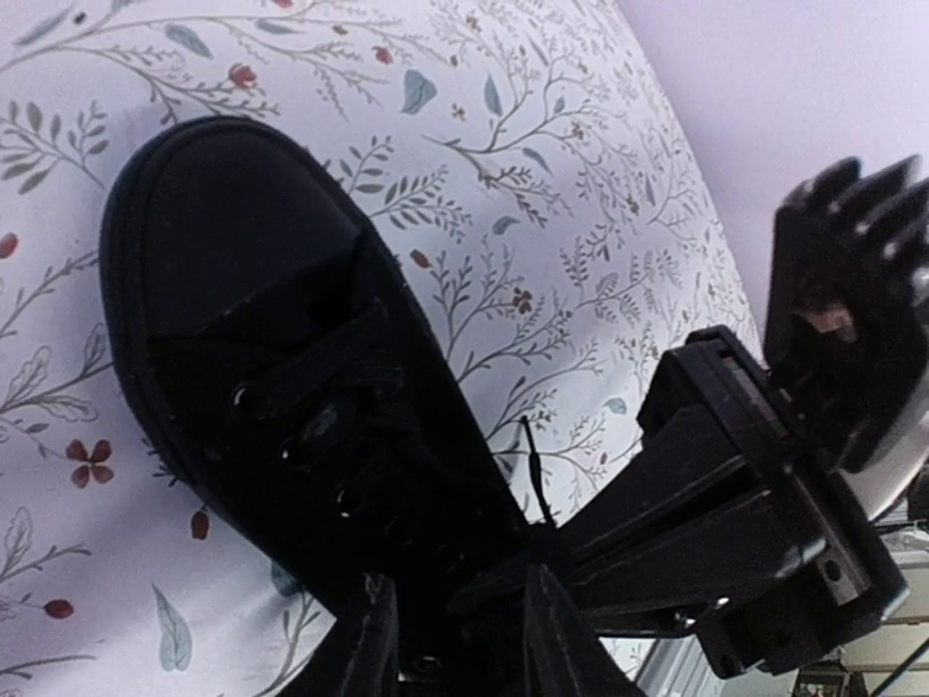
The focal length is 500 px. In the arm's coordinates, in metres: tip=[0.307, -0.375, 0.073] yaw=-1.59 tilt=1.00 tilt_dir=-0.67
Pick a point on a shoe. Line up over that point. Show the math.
Shoe: at (247, 291)
Spot straight below the gripper: (395, 576)
Error right in the image: about -0.041 m
Error up in the image: about 0.062 m
Image right, in the arm's axes = (cos(yaw), sin(yaw)) = (cos(-1.59), sin(-1.59)) = (-0.019, -1.000)
Image up, in the arm's axes = (-sin(yaw), cos(yaw)) = (1.000, -0.019)
Move = error right * image right + error up * image up = -0.041 * (-0.019, -1.000) + 0.062 * (1.000, -0.019) = (0.063, 0.040) m
New position = tip + move = (0.307, -0.375) + (0.063, 0.040) = (0.370, -0.335) m
Length of the move = sqrt(0.063^2 + 0.040^2) = 0.075 m
Lined up to begin with (within 0.02 m)? 0.075 >= 0.02, so no
